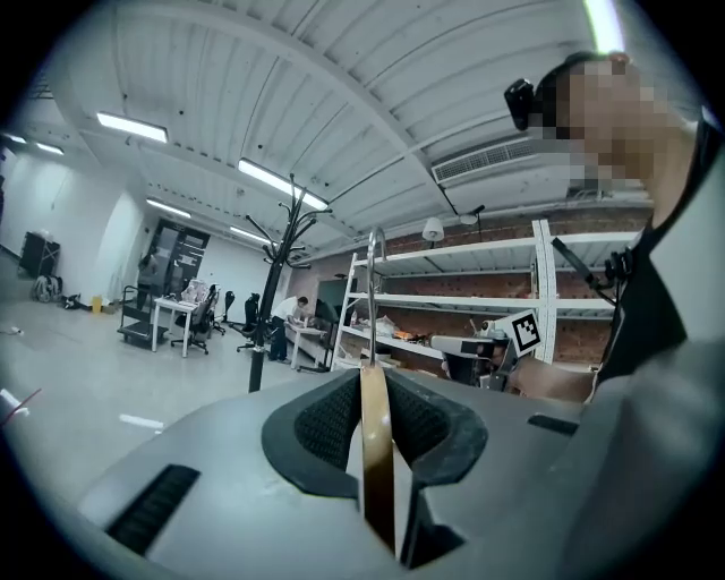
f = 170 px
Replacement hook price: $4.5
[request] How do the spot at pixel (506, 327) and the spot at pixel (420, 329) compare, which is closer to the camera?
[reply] spot at pixel (506, 327)
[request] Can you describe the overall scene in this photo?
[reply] A gripper in the foreground holds a thin wooden piece with a metal hook, inside a large, bright room with a pale ribbed ceiling. A person with a blurred face and a head-mounted device is close by on the right, near white shelves against a brick wall. Farther back are a black coat stand, desks, chairs and other people.
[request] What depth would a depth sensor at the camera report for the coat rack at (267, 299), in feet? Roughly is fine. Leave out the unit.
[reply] 2
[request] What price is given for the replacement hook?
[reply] $4.5
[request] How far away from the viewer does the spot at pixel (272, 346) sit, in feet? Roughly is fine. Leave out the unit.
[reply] 9
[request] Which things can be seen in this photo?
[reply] A gripper, a hanger, a black coat rack, white shelves, desks, office chairs, a cart, ceiling lights, a black-and-white square marker and several people.
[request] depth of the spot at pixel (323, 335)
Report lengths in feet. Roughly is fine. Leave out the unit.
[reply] 10
